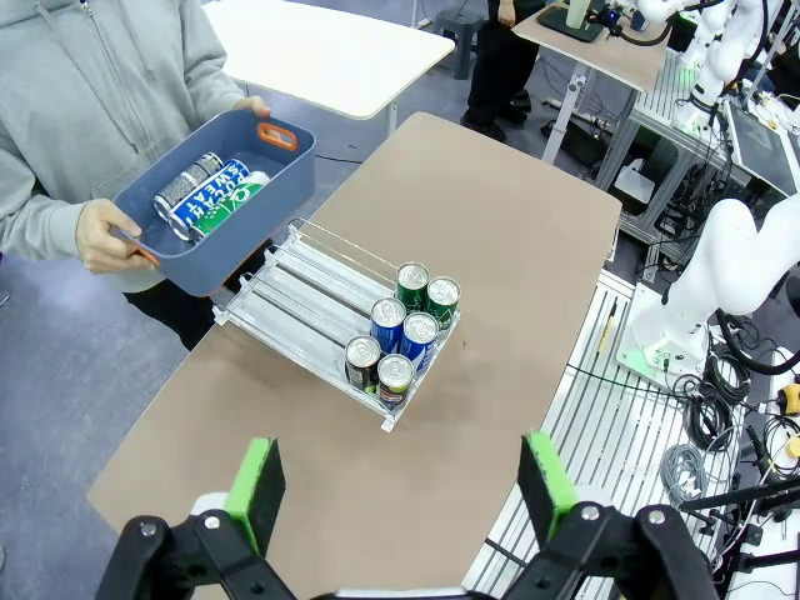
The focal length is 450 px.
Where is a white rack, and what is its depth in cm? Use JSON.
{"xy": [315, 290], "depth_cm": 82.8}
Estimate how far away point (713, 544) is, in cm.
71.7
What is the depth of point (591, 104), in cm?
279.2
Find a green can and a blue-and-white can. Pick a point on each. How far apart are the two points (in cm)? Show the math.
Green can: at (443, 288), depth ~ 68.8 cm
Blue-and-white can: at (220, 184), depth ~ 64.0 cm
Difference in the image plane ~ 37.8 cm
Depth difference = 68.8 - 64.0 = 4.8 cm
Distance = sqrt(difference in the image plane**2 + depth difference**2) = sqrt(37.8**2 + 4.8**2) = 38.1 cm
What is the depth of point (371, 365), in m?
0.639
